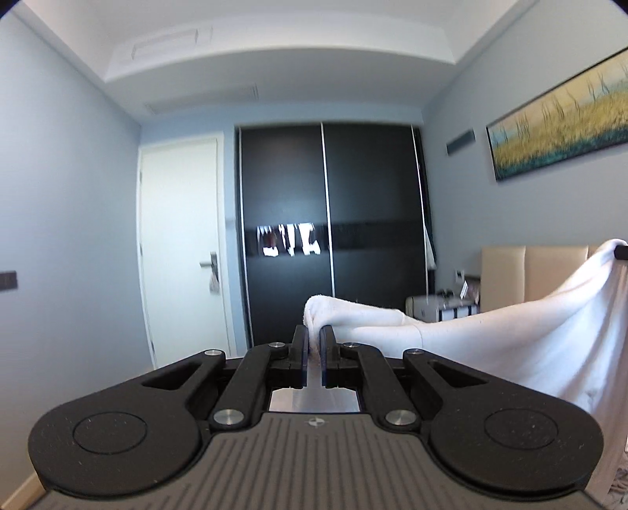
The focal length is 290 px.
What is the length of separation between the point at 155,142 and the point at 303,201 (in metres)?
1.575

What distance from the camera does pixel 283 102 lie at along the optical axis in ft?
7.844

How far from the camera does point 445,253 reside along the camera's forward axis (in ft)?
8.180

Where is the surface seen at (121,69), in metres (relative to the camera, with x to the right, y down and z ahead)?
(-1.434, -1.429, 1.448)

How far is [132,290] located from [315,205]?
5.917 feet

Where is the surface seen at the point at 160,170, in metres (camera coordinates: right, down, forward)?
(-1.454, -0.865, 2.370)

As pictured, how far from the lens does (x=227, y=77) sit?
73.20 inches

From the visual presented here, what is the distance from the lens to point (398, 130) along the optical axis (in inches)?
102.97

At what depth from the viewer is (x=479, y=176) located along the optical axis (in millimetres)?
1867

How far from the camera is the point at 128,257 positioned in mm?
2177

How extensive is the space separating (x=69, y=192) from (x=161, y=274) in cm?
121.0

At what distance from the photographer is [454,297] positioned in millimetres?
2176

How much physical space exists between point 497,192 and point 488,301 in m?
0.751

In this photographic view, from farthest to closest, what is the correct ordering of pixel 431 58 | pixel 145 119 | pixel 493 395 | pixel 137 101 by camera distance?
pixel 145 119 → pixel 137 101 → pixel 431 58 → pixel 493 395

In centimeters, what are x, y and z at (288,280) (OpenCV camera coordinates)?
(-24.2, 15.5, 257.7)

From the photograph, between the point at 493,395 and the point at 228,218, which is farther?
the point at 228,218

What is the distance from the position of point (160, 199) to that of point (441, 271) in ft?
8.843

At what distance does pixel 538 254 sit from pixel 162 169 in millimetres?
2981

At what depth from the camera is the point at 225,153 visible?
242.7 centimetres

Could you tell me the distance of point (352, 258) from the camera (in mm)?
2615

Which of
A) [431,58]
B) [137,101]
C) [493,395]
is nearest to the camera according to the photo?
[493,395]

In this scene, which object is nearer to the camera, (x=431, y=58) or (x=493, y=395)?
(x=493, y=395)

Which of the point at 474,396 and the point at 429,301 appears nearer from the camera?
the point at 474,396
